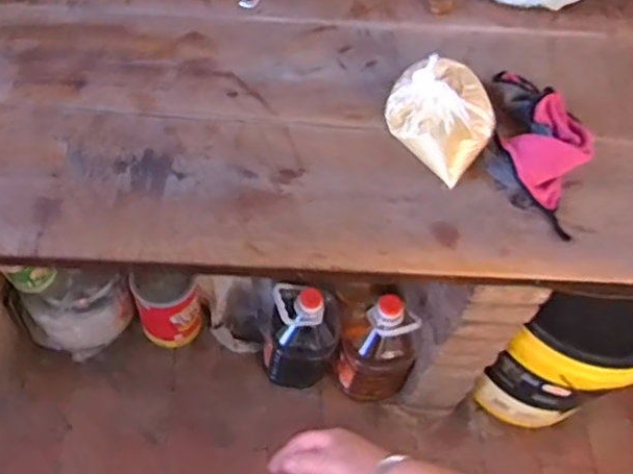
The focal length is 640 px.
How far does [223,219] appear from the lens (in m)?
0.91

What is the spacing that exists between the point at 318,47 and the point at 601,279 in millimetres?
589

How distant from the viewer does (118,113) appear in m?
1.00

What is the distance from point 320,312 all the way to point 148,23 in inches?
26.27

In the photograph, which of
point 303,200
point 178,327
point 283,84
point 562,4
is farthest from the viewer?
point 178,327

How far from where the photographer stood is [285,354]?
4.659ft

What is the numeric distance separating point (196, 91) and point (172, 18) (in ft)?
0.73

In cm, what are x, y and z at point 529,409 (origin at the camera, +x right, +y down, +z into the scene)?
(45.4, 37.9, 153.5)

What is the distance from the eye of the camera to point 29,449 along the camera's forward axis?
1403mm

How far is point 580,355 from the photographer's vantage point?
4.142 ft

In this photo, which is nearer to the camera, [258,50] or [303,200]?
[303,200]

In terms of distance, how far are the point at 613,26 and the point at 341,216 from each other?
689mm

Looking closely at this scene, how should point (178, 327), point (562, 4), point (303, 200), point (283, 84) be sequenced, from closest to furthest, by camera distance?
1. point (303, 200)
2. point (283, 84)
3. point (562, 4)
4. point (178, 327)

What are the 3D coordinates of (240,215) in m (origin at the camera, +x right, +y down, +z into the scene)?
(-0.113, -0.032, 0.920)

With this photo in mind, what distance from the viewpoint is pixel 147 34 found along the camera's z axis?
3.661 ft

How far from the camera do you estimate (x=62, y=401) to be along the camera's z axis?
147.1cm

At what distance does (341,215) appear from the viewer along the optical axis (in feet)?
3.10

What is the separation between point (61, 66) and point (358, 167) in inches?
21.22

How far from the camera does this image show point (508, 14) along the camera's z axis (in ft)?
4.17

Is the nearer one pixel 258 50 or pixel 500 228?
pixel 500 228

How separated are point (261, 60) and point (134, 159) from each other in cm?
31.5

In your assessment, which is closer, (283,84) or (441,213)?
(441,213)

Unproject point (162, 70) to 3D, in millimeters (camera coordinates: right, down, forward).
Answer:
(-266, -287, 1064)
